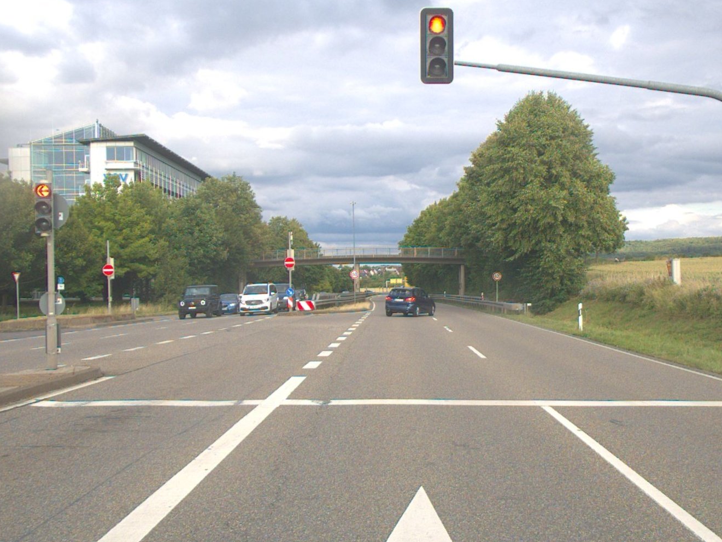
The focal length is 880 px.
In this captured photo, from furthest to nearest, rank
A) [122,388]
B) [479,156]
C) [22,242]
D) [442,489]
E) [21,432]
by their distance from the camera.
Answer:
[22,242], [479,156], [122,388], [21,432], [442,489]

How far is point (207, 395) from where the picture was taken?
12.7 m

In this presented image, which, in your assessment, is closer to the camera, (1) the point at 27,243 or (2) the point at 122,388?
(2) the point at 122,388

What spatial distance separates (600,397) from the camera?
12.2 meters

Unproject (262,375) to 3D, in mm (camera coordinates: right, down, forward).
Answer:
(-1725, 1748, 15619)

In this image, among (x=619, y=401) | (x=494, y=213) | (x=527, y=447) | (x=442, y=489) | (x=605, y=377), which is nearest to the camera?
(x=442, y=489)

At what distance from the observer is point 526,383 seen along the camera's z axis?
46.1 ft

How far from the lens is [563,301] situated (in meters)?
53.7

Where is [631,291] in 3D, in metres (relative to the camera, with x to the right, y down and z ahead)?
(12.15, 0.89, 39.00)

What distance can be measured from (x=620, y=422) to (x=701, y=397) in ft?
9.26

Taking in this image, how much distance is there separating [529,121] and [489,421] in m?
48.0

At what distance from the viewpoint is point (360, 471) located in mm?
7329

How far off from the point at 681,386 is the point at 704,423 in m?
3.87

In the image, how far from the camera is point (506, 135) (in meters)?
54.8

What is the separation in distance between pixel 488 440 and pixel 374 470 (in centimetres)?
184

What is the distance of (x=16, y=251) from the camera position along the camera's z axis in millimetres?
63583

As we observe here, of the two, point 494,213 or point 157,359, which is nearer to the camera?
point 157,359

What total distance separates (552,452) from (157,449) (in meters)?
3.74

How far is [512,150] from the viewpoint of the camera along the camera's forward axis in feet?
176

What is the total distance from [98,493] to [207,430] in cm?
297

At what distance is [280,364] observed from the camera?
1799cm

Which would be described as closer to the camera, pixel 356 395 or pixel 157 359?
pixel 356 395

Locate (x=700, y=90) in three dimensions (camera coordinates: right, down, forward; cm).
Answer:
(661, -335, 1686)
